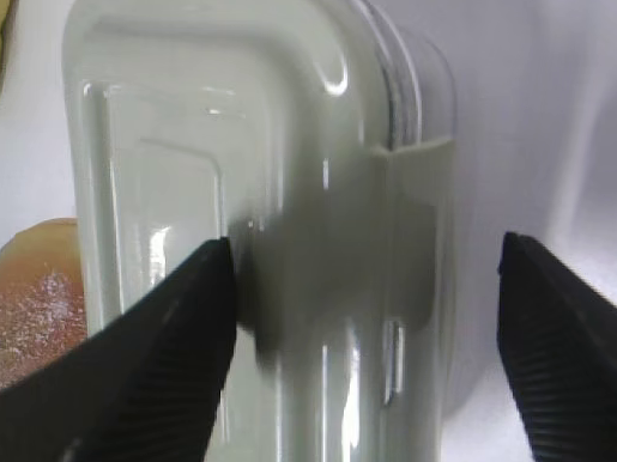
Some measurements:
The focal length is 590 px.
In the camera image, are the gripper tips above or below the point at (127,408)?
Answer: above
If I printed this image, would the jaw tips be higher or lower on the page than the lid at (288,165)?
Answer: lower
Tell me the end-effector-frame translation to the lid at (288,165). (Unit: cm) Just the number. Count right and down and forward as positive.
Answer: [-1.4, -2.8, -0.5]
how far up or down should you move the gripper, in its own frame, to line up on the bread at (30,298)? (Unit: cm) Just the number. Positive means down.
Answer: 5.9
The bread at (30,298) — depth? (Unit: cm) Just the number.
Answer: 20.9
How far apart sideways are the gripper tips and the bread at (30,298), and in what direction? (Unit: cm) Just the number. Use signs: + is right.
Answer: -11.7
